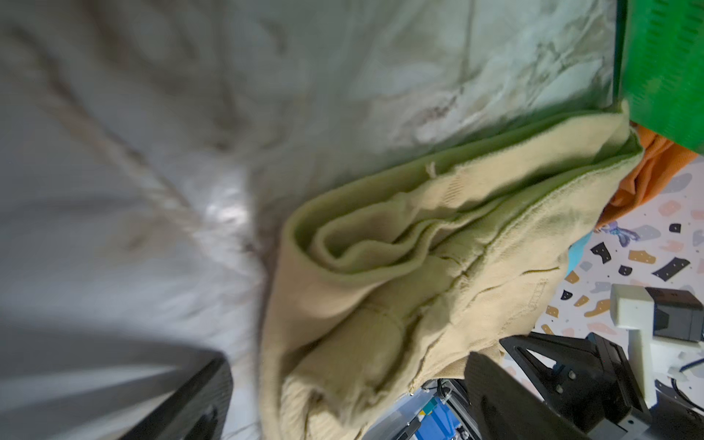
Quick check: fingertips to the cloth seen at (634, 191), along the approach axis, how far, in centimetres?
Close to 23.7 cm.
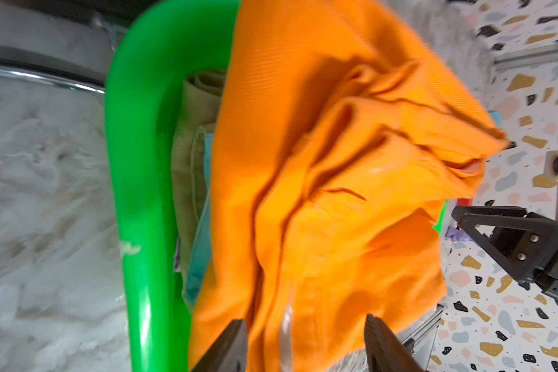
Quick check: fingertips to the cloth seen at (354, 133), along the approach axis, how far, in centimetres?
Close to 5.0 cm.
